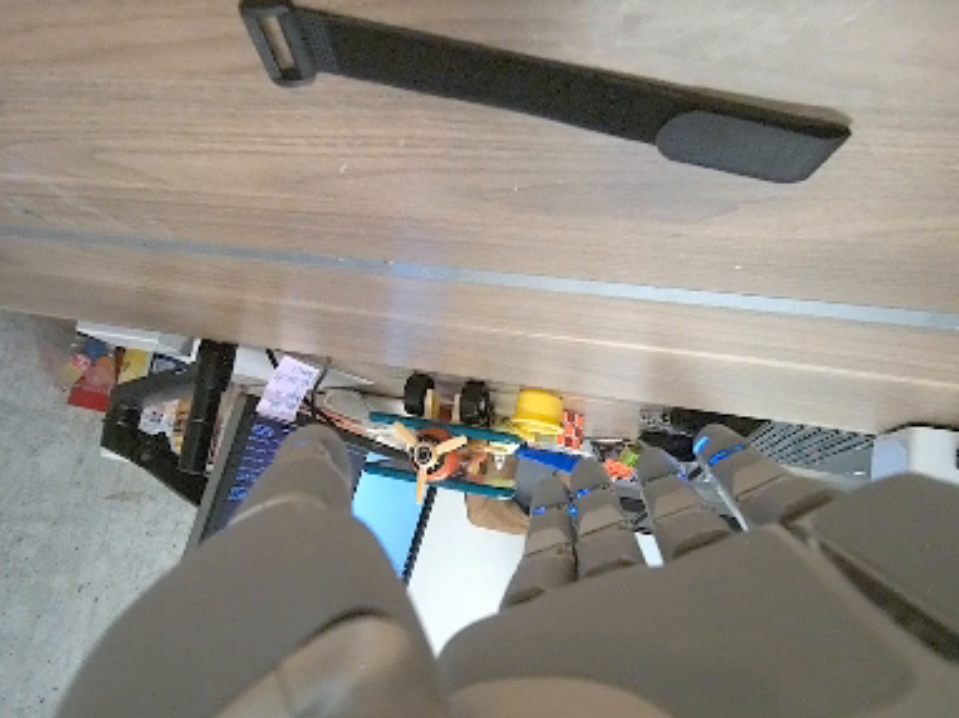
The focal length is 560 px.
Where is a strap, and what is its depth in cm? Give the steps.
Location: (538, 86)
Opposite edges: (250, 33), (827, 159)
Span in pixels = √((827 − 250)² + (159 − 33)²) = 591 px
Actual span ≈ 20.0 cm
Depth = focal length × actual span / span in pixels = 560 × 20.0 / 591 = 19.0 cm
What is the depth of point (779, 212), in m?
0.231
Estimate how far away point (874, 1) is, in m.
0.142
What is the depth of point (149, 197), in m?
0.335
